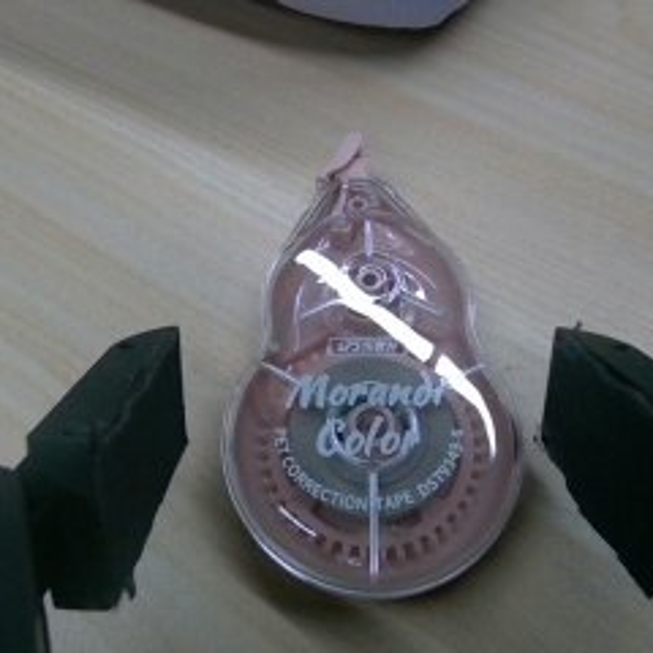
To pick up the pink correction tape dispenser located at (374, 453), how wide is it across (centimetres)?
About 4.6 centimetres.
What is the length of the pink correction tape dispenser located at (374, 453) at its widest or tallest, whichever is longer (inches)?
About 2.7 inches.
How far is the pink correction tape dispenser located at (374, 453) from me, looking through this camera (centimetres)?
About 9.6 centimetres.
